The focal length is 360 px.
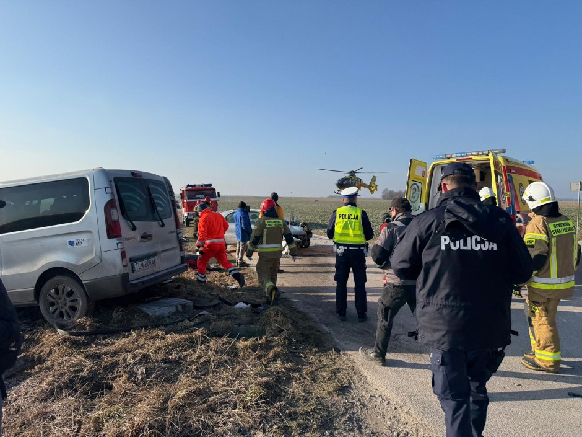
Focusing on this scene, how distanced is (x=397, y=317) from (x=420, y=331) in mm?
3334

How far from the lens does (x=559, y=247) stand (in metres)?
3.72

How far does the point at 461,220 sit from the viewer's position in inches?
85.9

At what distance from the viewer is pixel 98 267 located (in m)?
4.63

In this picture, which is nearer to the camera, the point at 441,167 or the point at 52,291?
the point at 52,291

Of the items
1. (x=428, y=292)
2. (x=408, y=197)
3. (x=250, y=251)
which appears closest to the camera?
(x=428, y=292)

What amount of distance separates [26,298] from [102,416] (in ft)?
9.79

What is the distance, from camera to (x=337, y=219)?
552cm

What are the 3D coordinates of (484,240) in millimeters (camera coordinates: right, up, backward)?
(1213, -136, -2246)

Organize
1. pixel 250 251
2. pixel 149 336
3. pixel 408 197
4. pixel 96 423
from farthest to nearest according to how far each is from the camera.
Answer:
pixel 408 197 → pixel 250 251 → pixel 149 336 → pixel 96 423

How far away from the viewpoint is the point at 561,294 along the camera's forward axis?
146 inches

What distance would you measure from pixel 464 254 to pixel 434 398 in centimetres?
174

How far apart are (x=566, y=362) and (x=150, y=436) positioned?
4312 mm

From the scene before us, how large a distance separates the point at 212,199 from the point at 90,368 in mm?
17313

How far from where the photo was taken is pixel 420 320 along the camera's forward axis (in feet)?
7.97

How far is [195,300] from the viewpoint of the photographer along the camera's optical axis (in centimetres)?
613

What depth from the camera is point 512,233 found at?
7.57 feet

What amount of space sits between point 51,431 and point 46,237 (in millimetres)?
2860

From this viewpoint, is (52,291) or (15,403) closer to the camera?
(15,403)

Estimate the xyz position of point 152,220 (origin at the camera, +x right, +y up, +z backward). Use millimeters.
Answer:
(-2106, -38, -5426)

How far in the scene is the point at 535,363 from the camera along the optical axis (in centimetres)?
381

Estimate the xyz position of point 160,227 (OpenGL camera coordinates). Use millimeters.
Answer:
(-2036, -135, -5594)

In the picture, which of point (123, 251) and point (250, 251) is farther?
point (250, 251)
